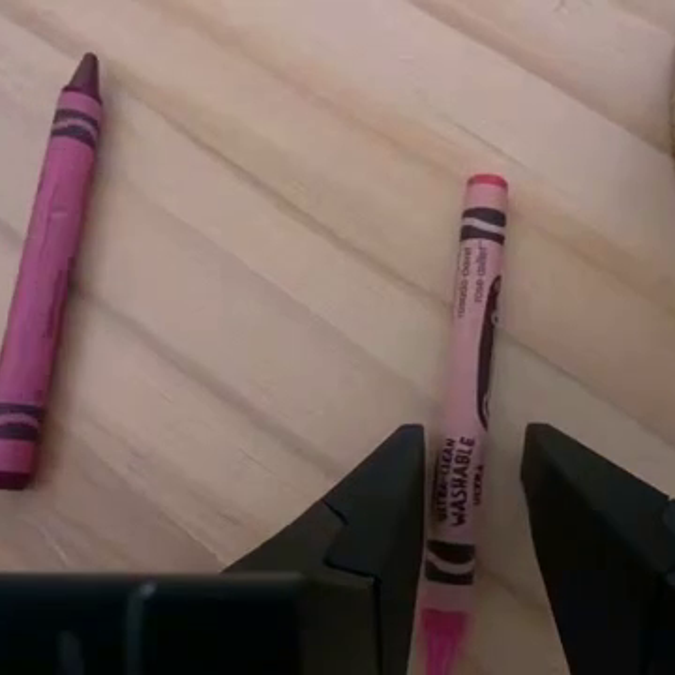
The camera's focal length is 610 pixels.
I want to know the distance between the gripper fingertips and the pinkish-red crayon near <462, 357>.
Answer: 0.017m.
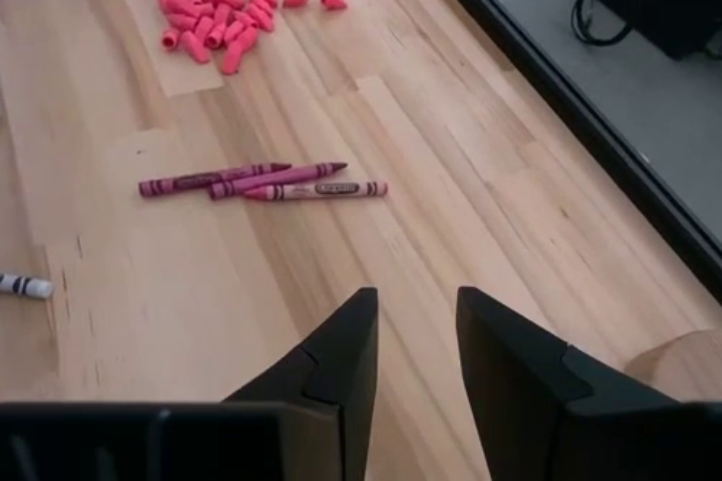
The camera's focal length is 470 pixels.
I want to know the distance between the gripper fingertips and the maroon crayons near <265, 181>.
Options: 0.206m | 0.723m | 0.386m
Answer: 0.206m
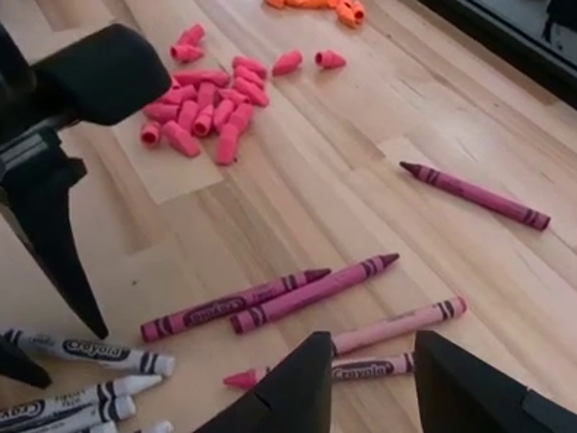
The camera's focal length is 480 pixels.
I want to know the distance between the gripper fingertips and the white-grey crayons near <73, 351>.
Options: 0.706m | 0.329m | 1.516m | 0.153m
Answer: 0.153m
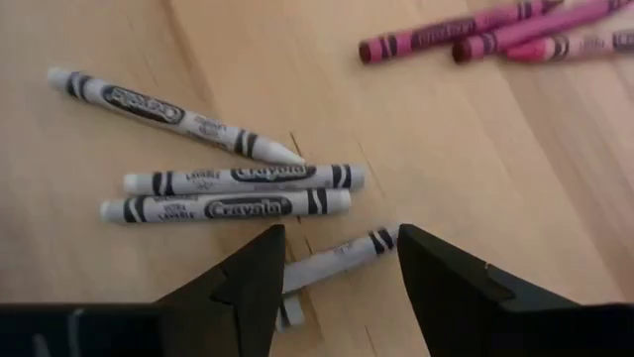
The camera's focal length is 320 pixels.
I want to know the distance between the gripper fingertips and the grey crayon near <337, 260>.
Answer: 0.009m.
